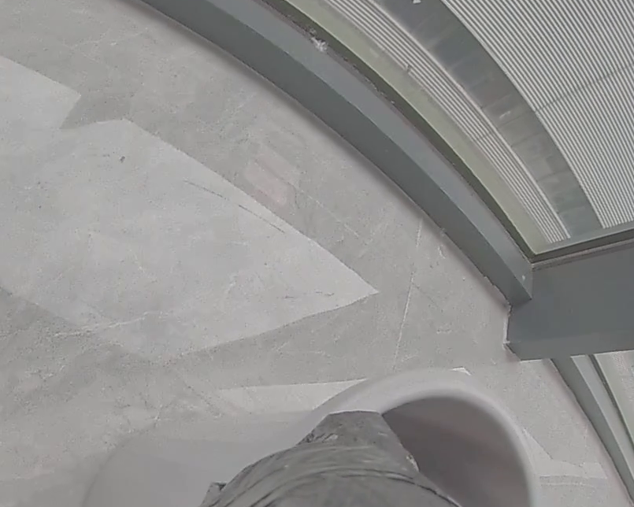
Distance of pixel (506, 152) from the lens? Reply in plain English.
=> The camera is separated from pixel (506, 152) by 0.607 metres.
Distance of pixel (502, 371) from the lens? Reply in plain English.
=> The camera is separated from pixel (502, 371) by 0.663 metres.
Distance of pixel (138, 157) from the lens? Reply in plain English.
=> The camera is separated from pixel (138, 157) by 0.345 metres.
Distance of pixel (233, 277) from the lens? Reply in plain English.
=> The camera is separated from pixel (233, 277) by 0.372 metres.
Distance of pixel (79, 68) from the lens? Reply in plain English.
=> The camera is separated from pixel (79, 68) by 0.337 metres.
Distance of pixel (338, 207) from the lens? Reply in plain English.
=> The camera is separated from pixel (338, 207) by 0.487 metres.
